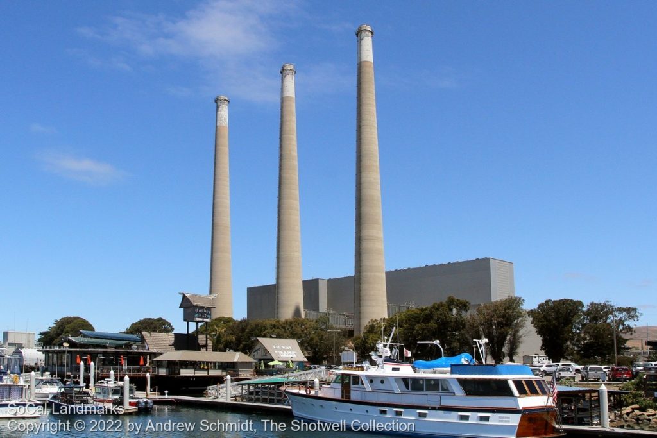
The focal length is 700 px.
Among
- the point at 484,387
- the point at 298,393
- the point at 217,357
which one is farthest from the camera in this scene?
the point at 217,357

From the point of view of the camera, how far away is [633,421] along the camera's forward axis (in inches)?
1566

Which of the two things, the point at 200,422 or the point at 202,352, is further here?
the point at 202,352

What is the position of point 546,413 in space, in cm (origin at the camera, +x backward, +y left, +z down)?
(-3719, -1165, 1037)

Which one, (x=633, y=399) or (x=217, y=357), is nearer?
(x=633, y=399)

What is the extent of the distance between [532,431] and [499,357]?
136 feet

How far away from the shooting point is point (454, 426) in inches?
1517

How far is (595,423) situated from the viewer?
3891cm

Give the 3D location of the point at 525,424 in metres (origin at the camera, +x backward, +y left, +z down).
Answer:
(-36.66, -10.37, 10.79)

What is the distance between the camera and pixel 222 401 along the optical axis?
58.4 m

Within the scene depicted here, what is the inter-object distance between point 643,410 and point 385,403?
15.2 meters

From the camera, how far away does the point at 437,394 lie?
39562 mm

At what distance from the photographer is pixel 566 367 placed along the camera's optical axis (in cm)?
6619

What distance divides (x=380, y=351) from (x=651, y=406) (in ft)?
53.0

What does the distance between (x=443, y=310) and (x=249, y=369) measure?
22.5 metres

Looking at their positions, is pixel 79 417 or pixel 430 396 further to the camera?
pixel 79 417

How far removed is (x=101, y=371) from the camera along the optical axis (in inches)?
2938

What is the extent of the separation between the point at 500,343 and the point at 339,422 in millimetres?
38356

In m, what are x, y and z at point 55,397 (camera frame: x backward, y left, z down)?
(-56.19, 22.00, 14.42)

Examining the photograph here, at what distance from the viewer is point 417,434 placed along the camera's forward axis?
39844 millimetres

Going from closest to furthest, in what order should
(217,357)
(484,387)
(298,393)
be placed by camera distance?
(484,387) < (298,393) < (217,357)

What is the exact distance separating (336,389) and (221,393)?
22.4 m

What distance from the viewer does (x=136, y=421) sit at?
163ft
